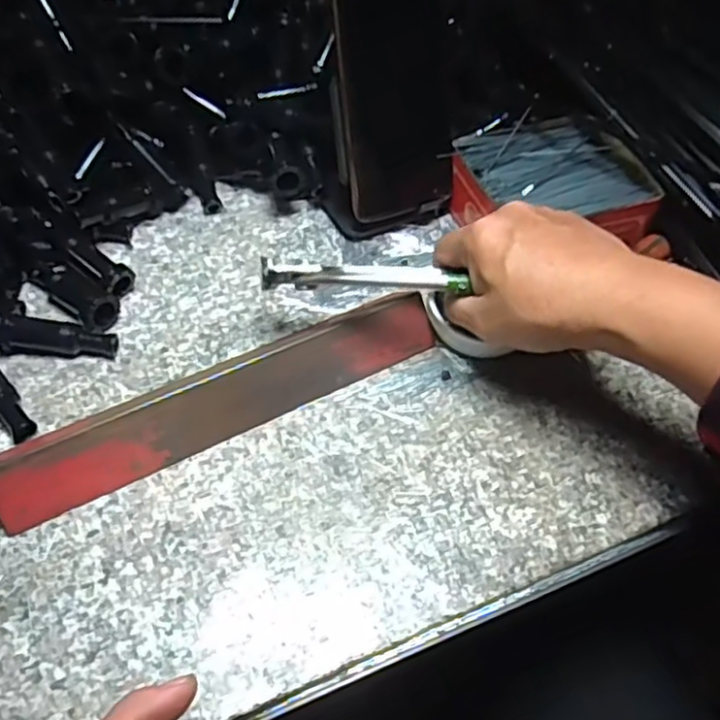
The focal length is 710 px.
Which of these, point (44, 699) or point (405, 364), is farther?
point (405, 364)

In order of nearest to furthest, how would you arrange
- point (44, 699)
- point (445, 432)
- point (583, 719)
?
point (44, 699) → point (445, 432) → point (583, 719)

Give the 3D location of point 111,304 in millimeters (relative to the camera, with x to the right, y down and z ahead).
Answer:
(-149, -33, 432)

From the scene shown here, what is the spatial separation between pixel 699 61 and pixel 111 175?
409 millimetres

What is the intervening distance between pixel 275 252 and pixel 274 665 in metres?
0.277

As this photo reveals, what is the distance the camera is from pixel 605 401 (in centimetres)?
43.2

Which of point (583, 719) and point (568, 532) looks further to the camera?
point (583, 719)

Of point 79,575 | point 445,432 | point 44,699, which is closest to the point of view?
point 44,699

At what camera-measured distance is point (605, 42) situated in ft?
1.690

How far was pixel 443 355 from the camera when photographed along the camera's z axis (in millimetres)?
444

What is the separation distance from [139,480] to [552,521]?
223 millimetres

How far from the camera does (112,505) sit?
0.369 meters

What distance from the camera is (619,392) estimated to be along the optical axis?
0.439 metres

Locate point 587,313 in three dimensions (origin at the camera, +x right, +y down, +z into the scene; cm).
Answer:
(10.7, -2.1, 33.7)

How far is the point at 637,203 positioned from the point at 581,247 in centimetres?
15.4

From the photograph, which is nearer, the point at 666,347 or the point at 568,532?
the point at 666,347

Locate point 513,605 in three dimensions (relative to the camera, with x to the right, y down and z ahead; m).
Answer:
(0.078, 0.125, 0.354)

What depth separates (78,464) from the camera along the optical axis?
36.0 centimetres

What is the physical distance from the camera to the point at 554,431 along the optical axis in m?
0.416

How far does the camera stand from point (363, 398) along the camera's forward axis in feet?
1.384

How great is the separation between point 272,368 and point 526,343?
0.465ft

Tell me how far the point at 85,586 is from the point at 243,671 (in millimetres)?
88

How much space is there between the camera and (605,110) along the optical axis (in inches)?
19.93
